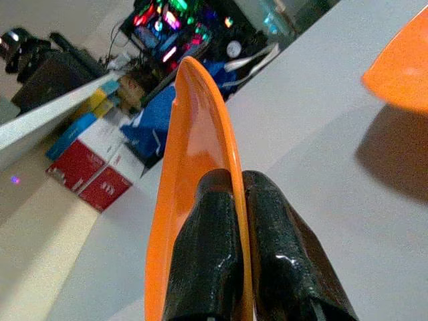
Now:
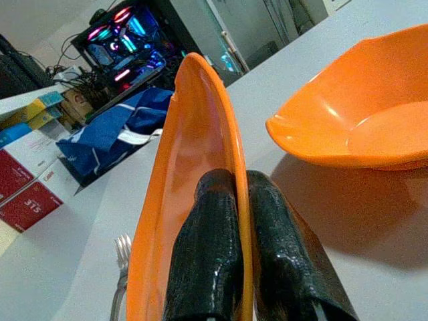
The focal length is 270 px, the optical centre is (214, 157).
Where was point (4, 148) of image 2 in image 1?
[78, 137]
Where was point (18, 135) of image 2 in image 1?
[87, 124]
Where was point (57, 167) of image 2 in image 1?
[123, 151]
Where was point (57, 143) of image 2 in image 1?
[120, 129]
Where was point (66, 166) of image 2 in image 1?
[131, 149]
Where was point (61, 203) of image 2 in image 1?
[131, 184]
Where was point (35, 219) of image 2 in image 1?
[110, 200]
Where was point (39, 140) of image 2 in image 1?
[105, 127]
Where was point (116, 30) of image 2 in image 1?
[159, 9]
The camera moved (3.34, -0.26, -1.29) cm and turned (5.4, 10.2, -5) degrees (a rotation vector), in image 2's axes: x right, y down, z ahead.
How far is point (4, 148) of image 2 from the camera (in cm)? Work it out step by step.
Match in image 1: (78, 137)
Lens distortion: small
Without the rotation = (78, 137) rotated by (-5.4, -10.2, 5) degrees = (13, 146)
Disparity in x = 13 - 4 = 9 px, too small to triangulate
Depth ≈ 67.0 cm
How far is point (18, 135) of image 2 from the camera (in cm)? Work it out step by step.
Match in image 1: (87, 124)
Lens distortion: small
Without the rotation = (87, 124) rotated by (-5.4, -10.2, 5) degrees = (27, 133)
Disparity in x = 27 - 18 = 9 px, too small to triangulate
Depth ≈ 74.6 cm
